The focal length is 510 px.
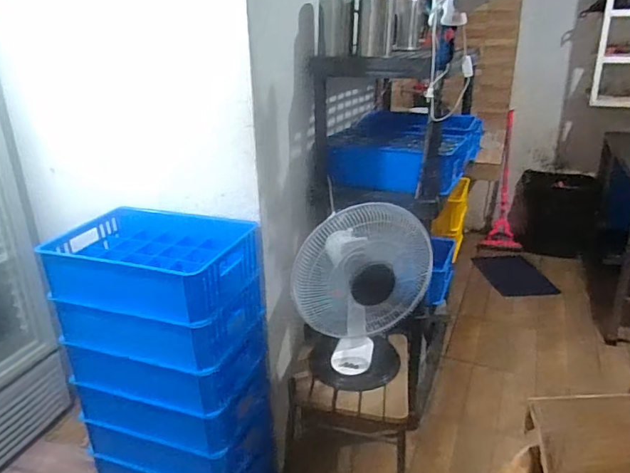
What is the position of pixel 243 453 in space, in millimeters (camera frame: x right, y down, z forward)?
(-225, 680, 1595)

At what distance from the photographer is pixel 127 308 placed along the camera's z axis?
1.303 m

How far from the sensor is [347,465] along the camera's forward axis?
1861mm

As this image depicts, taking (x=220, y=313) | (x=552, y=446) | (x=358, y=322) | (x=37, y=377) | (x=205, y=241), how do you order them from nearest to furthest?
(x=552, y=446) → (x=220, y=313) → (x=205, y=241) → (x=358, y=322) → (x=37, y=377)

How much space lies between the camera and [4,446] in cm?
184.0

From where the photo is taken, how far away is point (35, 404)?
77.75 inches

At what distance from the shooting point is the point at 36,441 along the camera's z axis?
6.387 ft

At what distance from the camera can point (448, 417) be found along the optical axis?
2187mm

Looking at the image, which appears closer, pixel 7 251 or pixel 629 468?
pixel 629 468

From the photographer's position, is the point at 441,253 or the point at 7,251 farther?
the point at 441,253

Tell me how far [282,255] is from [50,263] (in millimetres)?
665

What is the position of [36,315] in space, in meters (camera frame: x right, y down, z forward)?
(-1.112, 0.314, 2.029)

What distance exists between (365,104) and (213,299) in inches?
60.63

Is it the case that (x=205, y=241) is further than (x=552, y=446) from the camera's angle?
Yes

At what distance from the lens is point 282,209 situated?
1.601 metres

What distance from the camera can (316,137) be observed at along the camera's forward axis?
1.800m

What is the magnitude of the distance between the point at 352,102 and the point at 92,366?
154.3cm

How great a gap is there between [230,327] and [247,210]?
34.0 cm

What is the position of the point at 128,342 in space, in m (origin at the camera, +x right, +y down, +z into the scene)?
(-0.492, 0.278, 1.339)

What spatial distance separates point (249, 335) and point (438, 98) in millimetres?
895

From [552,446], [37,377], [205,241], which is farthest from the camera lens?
[37,377]

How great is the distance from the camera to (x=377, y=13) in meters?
1.591

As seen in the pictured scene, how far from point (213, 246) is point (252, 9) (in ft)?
2.105
